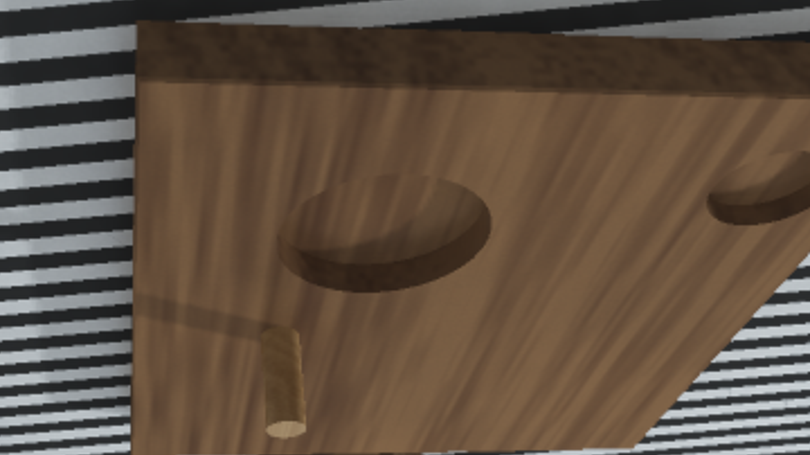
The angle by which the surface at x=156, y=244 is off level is 0°.
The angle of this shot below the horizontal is 33°.
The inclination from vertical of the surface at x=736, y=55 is 0°.
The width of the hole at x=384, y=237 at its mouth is 0.037m.
